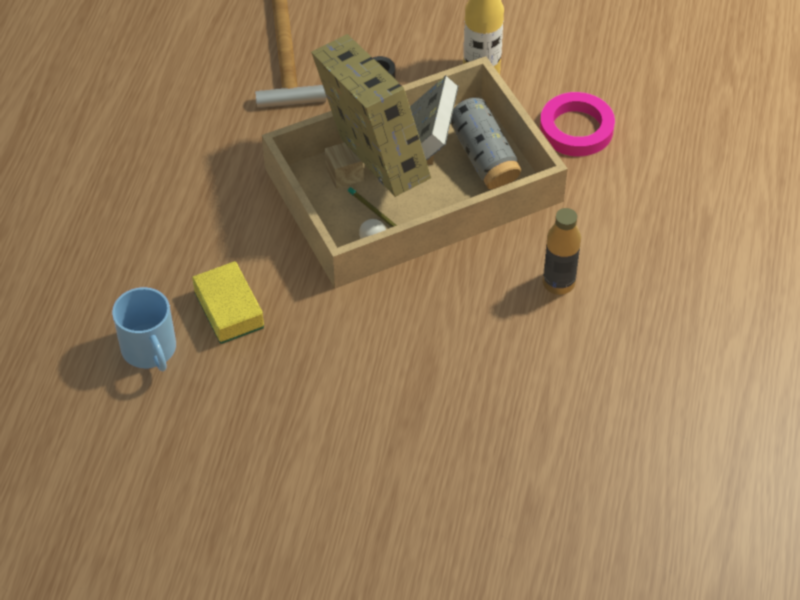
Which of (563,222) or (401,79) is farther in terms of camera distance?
(401,79)

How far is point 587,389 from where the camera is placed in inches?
93.48

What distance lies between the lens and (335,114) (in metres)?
2.556

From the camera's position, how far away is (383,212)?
2.566 metres

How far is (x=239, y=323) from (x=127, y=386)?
7.03 inches

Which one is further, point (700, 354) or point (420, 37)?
point (420, 37)

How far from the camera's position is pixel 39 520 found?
225.1 centimetres

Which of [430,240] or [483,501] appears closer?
[483,501]

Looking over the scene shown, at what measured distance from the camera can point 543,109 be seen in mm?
2665

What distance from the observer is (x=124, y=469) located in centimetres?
229.8

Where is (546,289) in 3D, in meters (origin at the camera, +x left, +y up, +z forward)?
(-0.213, 0.015, 2.480)

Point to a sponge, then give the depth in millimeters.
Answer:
(228, 302), 2420 millimeters

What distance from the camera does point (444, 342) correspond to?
2.424 m

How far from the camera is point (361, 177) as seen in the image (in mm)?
2598

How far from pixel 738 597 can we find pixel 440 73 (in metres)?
0.940

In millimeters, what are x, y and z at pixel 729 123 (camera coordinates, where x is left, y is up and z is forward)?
(-517, 277, 2678)

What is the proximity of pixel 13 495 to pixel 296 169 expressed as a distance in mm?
676

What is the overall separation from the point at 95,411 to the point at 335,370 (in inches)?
13.24
